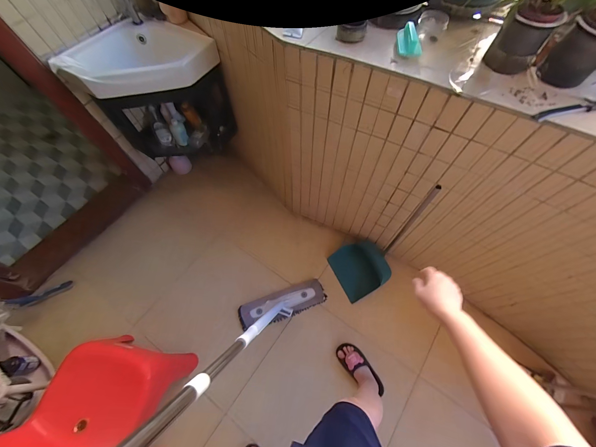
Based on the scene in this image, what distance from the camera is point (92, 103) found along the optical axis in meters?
1.160

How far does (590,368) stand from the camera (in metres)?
0.936

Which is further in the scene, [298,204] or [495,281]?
[298,204]

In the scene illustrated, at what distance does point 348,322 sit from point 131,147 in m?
1.453

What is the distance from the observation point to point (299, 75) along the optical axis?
75.8 centimetres

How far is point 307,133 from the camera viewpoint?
94.5cm

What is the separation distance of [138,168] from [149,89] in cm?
53.4

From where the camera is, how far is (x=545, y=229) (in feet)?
2.424

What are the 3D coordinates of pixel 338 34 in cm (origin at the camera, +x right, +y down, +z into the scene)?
(10.9, -50.2, 68.1)

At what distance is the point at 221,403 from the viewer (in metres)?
1.053

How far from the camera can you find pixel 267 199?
151.6 cm

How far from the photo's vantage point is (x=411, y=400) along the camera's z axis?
1063 millimetres

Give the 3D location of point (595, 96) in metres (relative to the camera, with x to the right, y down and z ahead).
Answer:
(0.659, -0.282, 0.567)

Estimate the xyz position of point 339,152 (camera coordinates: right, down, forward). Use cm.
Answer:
(15.4, -26.0, 94.0)

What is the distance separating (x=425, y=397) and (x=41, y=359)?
173.3 cm

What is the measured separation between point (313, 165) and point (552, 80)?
2.385ft

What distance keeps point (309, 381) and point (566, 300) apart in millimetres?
983

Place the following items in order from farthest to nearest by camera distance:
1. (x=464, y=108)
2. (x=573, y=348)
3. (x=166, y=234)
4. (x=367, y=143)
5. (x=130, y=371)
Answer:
(x=166, y=234)
(x=130, y=371)
(x=573, y=348)
(x=367, y=143)
(x=464, y=108)

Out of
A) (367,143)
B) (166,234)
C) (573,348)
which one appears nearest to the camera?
(367,143)

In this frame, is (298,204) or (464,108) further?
(298,204)

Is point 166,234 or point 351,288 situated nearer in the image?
point 351,288

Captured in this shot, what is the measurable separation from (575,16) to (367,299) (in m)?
1.062

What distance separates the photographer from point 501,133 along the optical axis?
0.611m
